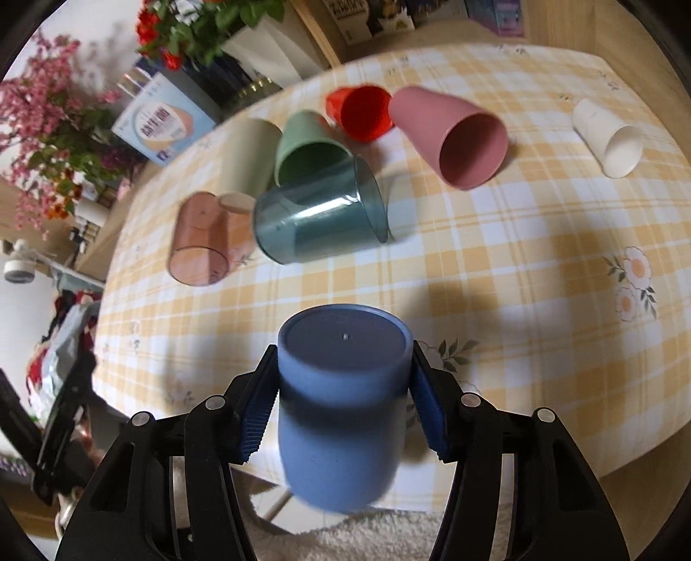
> How far does the red cup near x=361, y=112 sit from the blue cup near x=340, y=402 in centimeters?
27.7
> So how far is the beige cup near x=248, y=163 from the bench near x=519, y=267 in centimeters?
27.8
> Need depth of the pink cup near x=457, y=135 from the camera. I need it in centimeters.
20.4
